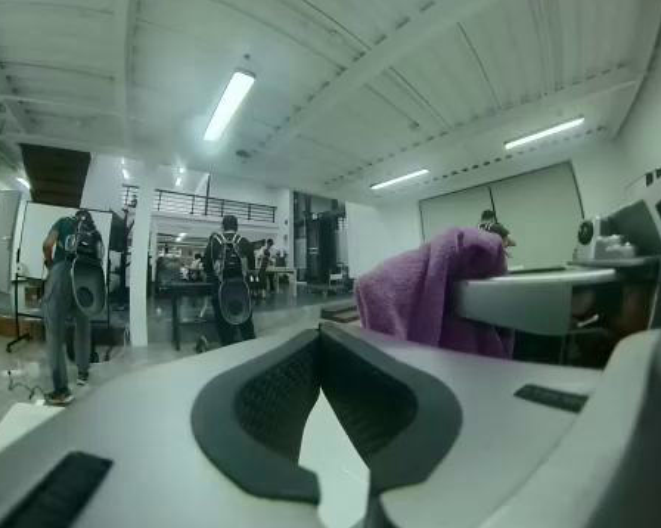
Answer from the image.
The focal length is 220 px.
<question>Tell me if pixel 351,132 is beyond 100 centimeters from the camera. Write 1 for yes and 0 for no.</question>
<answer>1</answer>
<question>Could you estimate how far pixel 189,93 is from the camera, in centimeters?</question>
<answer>161 centimeters</answer>
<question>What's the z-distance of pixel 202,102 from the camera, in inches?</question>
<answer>70 inches</answer>
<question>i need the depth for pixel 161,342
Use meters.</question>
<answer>2.60 meters</answer>
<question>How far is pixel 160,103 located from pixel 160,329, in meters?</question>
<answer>2.92 meters</answer>
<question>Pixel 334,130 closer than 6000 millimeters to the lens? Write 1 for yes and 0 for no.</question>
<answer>1</answer>
